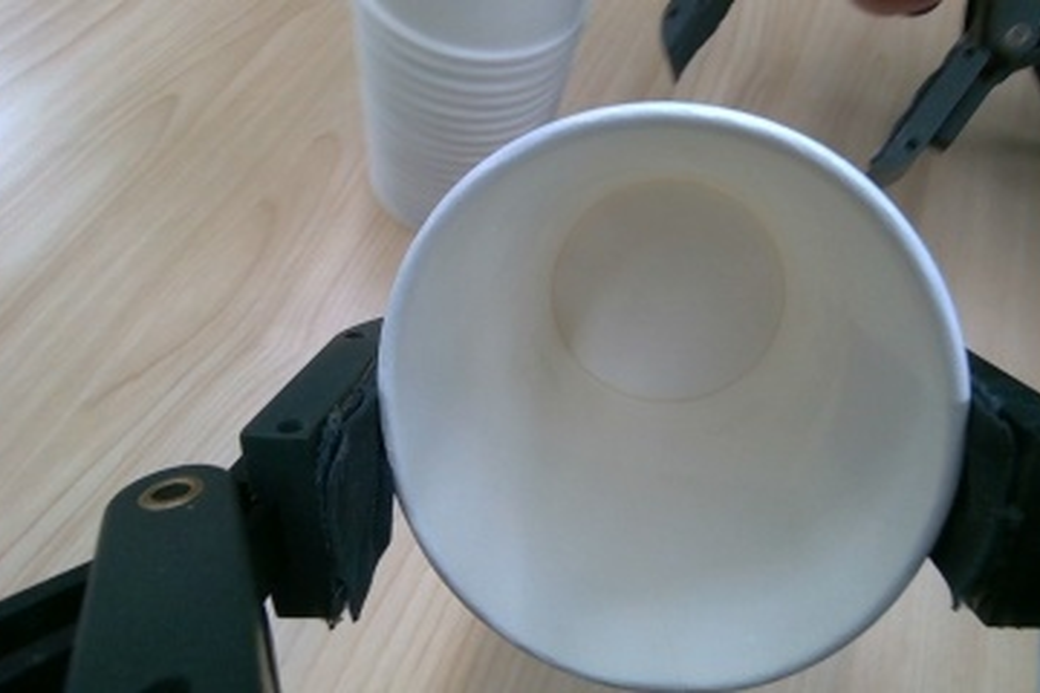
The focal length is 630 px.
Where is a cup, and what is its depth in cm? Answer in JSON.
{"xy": [674, 373], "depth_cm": 14.3}
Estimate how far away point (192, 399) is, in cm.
21.5
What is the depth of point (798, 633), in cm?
8.0
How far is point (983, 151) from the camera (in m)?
0.361
